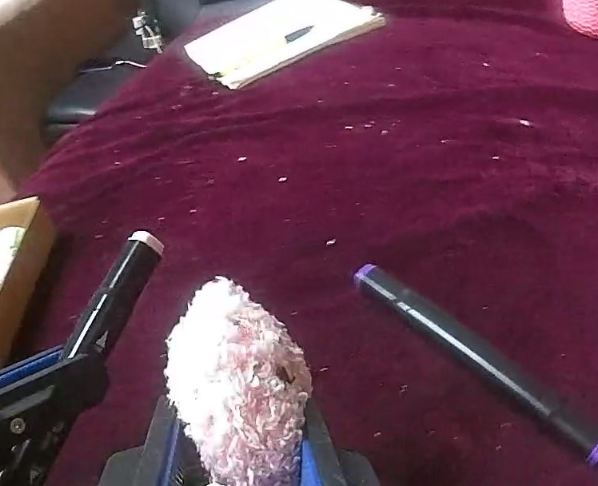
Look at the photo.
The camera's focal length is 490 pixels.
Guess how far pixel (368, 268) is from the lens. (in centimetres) Pixel (368, 268) sits about 24.5 cm away.
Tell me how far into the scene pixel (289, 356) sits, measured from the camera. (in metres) Pixel (289, 356) sits about 0.116 m away.
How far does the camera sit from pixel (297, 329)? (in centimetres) Its depth is about 24.8 cm.
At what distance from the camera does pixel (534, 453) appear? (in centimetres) 17.1 cm, roughly.
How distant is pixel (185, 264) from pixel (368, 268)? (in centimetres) Roughly 12.3 cm in a straight line.
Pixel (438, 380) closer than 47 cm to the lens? Yes.
